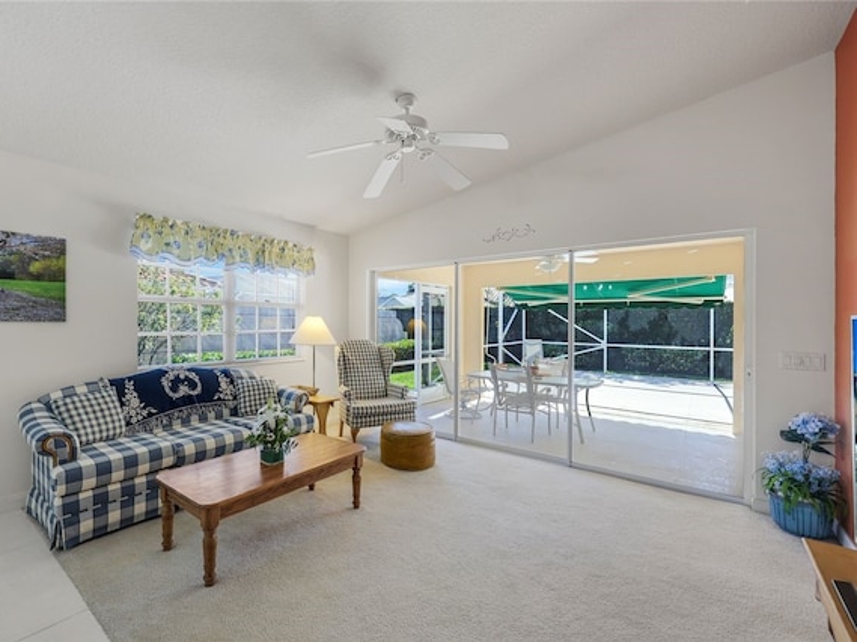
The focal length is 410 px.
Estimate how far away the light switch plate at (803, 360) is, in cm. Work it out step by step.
Edges: (780, 360), (826, 362)
Real span ≈ 31.9 cm
Apparent span = √((826 − 780)² + (362 − 360)²) = 46 px
Distance = focal length × real span ÷ apparent span = 410 × 31.9 ÷ 46 = 284.3 cm
